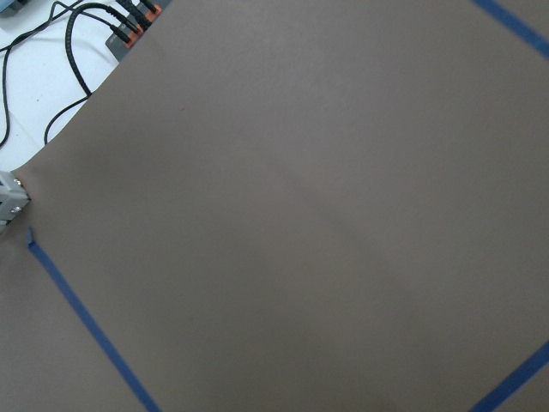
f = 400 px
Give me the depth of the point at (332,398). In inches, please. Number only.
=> 11.4
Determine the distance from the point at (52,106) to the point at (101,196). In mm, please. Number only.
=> 227
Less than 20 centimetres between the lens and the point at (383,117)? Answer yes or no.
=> no
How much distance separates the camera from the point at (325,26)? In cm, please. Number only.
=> 32.0
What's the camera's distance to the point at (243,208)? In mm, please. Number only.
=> 321
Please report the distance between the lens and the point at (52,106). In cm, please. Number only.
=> 50.1
